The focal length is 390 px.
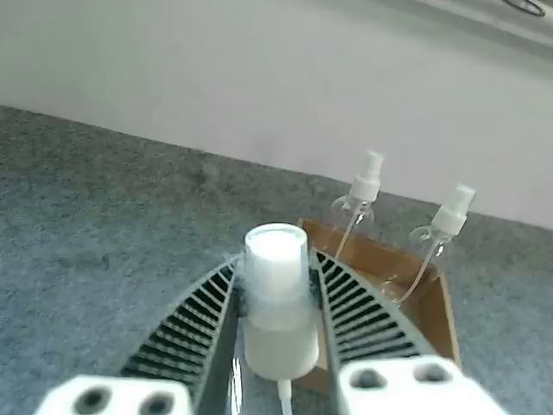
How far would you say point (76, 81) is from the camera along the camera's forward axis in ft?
1.428

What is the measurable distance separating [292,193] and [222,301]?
1.204 ft

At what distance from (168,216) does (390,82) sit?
0.928ft

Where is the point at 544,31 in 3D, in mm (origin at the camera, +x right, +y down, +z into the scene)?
(269, -176, 389)

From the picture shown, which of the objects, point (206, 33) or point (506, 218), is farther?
point (506, 218)

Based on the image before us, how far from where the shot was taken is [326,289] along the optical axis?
110 millimetres

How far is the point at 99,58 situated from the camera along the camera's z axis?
0.419 metres

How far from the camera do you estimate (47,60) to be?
0.420m

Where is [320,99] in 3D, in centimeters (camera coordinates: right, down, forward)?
(5.2, -12.4, 45.1)

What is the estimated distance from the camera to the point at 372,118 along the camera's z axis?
0.466 metres

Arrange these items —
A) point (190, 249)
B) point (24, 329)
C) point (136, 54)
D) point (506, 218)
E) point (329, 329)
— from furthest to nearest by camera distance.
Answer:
point (506, 218)
point (136, 54)
point (190, 249)
point (24, 329)
point (329, 329)

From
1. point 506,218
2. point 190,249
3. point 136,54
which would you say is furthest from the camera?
point 506,218

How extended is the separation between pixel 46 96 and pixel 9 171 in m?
0.112

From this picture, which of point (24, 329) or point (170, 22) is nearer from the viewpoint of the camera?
point (24, 329)

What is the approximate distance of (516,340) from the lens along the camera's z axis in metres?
0.394

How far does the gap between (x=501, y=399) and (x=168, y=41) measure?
1.525 feet

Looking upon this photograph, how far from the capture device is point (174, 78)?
17.07 inches

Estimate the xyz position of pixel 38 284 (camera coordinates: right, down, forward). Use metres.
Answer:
(-0.185, 0.060, 0.305)

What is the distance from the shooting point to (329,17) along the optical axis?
39.6cm

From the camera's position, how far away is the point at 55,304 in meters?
0.297

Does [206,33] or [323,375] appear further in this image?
[206,33]

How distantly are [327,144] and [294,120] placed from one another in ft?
0.179

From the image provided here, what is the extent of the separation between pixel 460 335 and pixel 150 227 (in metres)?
0.318
